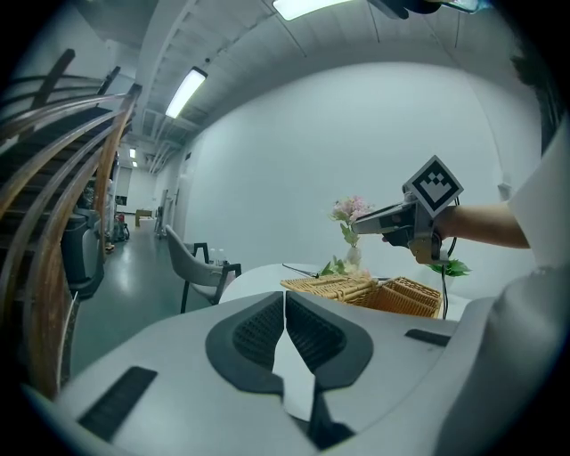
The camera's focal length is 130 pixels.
In the depth comparison of the spot at pixel <183, 127> and the spot at pixel <232, 260>, the closer one is the spot at pixel <232, 260>.
The depth of the spot at pixel <385, 128> is 21in.
Comparing the spot at pixel <387, 256> and the spot at pixel <310, 150>, the smaller distance from the camera belongs to the spot at pixel <387, 256>.
